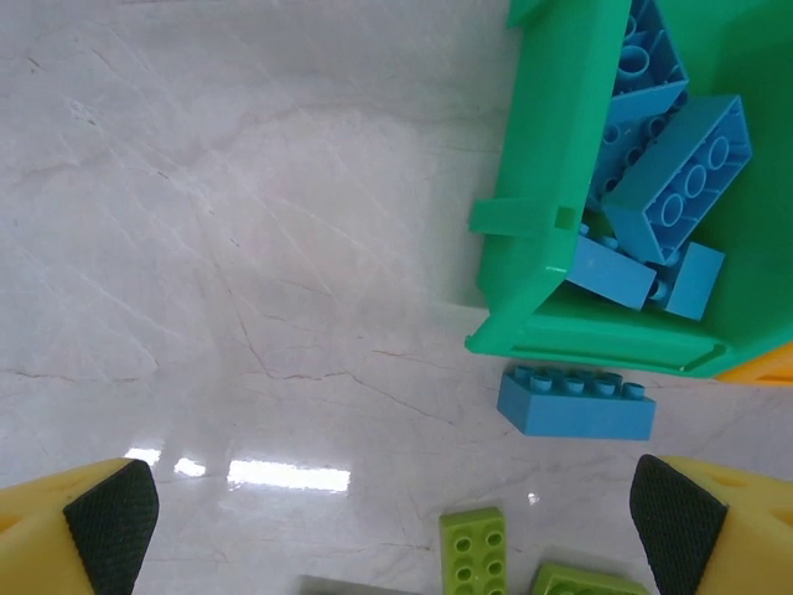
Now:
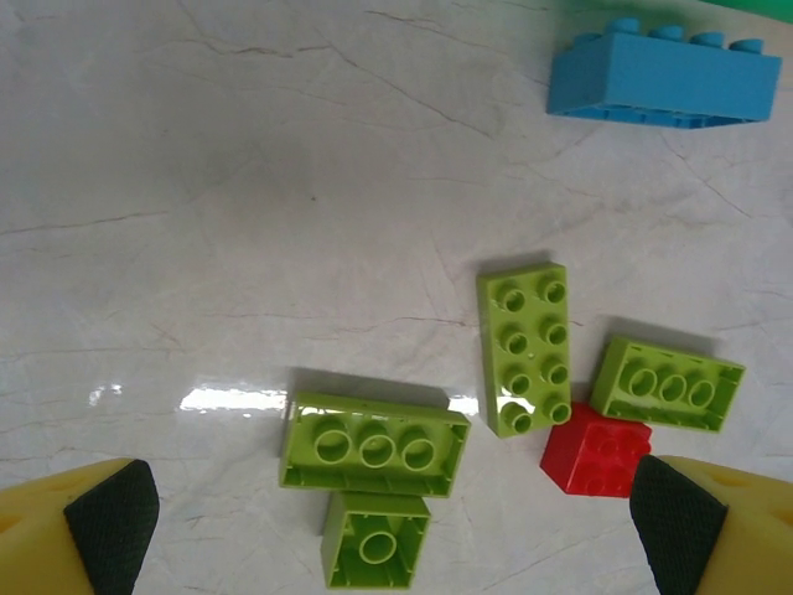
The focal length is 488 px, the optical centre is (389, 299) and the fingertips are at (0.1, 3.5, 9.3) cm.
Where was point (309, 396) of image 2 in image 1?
out of view
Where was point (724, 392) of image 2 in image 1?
out of view
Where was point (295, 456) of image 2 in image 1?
out of view
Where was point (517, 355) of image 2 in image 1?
[463, 581]
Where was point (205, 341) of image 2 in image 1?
[243, 556]
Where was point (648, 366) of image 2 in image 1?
[570, 589]
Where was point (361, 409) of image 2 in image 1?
out of view
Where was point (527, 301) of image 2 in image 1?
[472, 544]
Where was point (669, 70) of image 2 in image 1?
[571, 414]
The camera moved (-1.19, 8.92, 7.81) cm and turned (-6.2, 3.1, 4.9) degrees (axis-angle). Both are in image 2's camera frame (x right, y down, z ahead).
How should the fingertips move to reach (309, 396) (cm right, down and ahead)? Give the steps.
Match in image 1: out of view, so can't triangulate
Estimated depth ≈ 16.4 cm
Right of the camera = (x − centre x) × depth ÷ focal length = (309 − 389) × 16.4 ÷ 488 = -2.7 cm
Down from the camera = (y − centre y) × depth ÷ focal length = (396 − 299) × 16.4 ÷ 488 = 3.3 cm
Offset = (right, down, depth) − fingertips = (-2.7, 3.3, 16.4) − (0.1, 3.5, 9.3) = (-2.8, -0.2, 7.1) cm
Would the fingertips close on that exact spot? no
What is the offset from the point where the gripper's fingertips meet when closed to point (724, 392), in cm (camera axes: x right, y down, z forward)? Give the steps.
Match in image 1: out of view, so can't triangulate
Estimated depth ≈ 20.8 cm
Right of the camera ≈ 14.5 cm
Down from the camera ≈ 4.0 cm
Offset = (right, down, depth) − fingertips = (14.5, 4.0, 20.8) − (0.1, 3.5, 9.3) = (14.4, 0.5, 11.5) cm
Would the fingertips close on that exact spot? no
